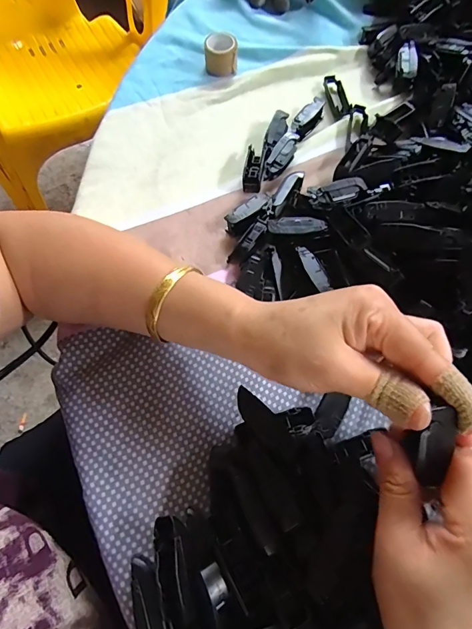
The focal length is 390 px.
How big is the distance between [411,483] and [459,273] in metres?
0.159

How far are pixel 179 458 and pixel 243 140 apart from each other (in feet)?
0.981

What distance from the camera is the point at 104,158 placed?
0.374m

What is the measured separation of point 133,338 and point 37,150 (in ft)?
3.048

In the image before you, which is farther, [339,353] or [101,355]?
[101,355]

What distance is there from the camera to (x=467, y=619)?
0.164 m

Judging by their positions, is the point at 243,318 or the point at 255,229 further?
the point at 255,229

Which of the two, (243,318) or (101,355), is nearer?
(243,318)

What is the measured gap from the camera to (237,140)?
1.269 ft

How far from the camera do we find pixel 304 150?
0.382 meters

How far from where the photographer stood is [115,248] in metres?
0.258

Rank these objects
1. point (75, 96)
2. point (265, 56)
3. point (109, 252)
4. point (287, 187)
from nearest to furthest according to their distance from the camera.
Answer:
point (109, 252), point (287, 187), point (265, 56), point (75, 96)

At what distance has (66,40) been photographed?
112.4 cm

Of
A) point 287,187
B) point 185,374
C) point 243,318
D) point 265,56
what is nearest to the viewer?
point 243,318

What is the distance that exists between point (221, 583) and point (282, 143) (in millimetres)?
346

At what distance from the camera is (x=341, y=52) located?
1.400ft

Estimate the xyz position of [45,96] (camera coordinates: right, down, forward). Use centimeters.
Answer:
(-52.8, -60.5, 108.8)

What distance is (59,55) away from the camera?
111.3 centimetres

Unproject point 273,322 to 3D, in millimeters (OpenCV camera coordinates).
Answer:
(19, 4, 202)

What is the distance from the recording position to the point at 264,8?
0.463 metres

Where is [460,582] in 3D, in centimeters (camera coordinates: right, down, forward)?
(9.3, 11.1, 16.3)

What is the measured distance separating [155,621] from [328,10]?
1.975 ft

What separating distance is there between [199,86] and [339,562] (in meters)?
0.439
